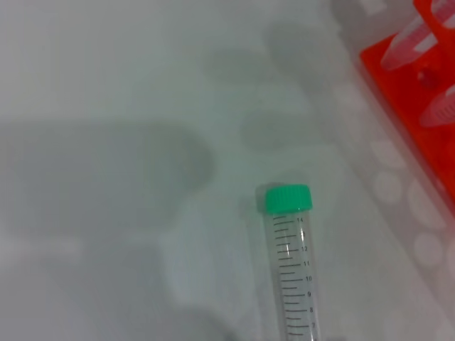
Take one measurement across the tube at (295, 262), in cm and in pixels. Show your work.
Actual span ~ 2.0 cm
Opposite edges: (270, 264), (314, 262)
Span in the image = sqrt((314 - 270)**2 + (264 - 262)**2) = 44 px
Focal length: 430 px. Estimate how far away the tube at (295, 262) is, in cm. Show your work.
Depth = focal length * actual span / span in the image = 430 * 2.0 / 44 = 19.5 cm
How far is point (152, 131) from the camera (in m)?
0.199
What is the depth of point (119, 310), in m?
0.179
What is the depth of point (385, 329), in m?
0.205
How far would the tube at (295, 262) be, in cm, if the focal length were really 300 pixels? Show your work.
Depth = focal length * actual span / span in the image = 300 * 2.0 / 44 = 13.6 cm
